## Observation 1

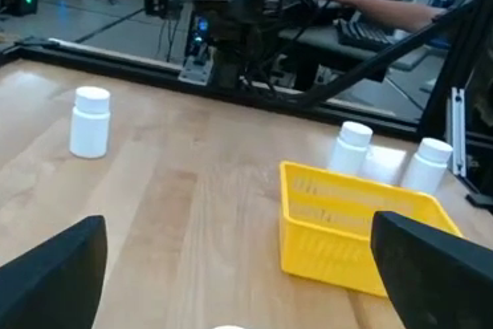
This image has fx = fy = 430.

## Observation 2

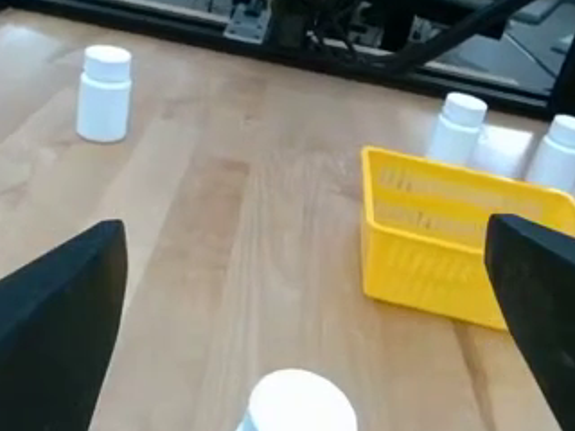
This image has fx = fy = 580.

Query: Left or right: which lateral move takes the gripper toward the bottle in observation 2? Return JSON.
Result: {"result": "left"}
